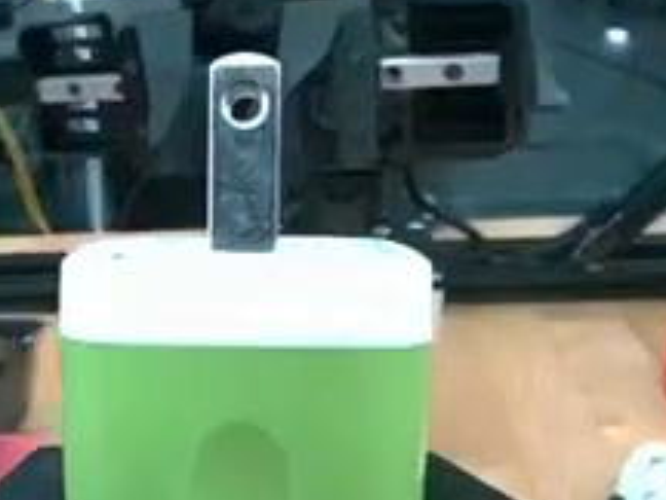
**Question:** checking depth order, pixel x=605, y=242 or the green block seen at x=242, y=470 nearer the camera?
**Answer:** the green block seen at x=242, y=470

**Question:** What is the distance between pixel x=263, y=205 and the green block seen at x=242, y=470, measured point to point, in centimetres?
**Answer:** about 2.5 centimetres

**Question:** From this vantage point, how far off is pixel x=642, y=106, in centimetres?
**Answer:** about 372.6 centimetres

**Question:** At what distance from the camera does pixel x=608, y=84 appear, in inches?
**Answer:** about 145.7 inches

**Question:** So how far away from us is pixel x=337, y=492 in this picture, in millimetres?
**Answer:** about 86 millimetres

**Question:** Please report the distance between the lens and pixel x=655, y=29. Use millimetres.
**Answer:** about 3679 millimetres

